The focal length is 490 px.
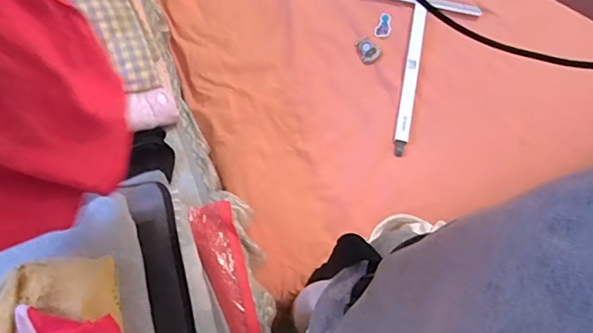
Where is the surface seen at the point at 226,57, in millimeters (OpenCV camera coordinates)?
(-147, -230, 1012)

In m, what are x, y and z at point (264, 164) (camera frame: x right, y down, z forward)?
(-0.061, -0.007, 0.938)

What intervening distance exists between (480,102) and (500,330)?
32.50 inches

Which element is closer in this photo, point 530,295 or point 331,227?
point 530,295

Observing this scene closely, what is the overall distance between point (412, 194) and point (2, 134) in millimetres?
714

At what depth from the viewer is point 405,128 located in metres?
0.969

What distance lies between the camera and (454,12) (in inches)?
42.12

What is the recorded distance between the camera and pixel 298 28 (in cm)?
110.2

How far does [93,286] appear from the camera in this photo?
20.49 inches

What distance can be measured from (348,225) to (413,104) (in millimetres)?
292

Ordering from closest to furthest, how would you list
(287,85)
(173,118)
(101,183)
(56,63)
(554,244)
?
(554,244)
(56,63)
(101,183)
(173,118)
(287,85)

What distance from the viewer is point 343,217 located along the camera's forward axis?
0.903 metres

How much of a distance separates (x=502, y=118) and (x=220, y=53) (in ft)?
1.913

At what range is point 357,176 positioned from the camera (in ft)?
3.097

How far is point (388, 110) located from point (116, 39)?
52.9cm

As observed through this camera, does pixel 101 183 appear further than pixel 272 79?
No

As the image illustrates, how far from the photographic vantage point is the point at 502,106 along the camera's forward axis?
3.117 ft

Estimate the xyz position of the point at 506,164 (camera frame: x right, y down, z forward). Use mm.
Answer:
(397, -5, 923)

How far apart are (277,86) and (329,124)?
0.138m

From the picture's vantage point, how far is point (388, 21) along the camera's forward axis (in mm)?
1092

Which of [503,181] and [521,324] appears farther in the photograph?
[503,181]

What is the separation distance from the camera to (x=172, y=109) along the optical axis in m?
0.751

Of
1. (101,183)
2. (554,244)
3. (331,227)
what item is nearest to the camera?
(554,244)
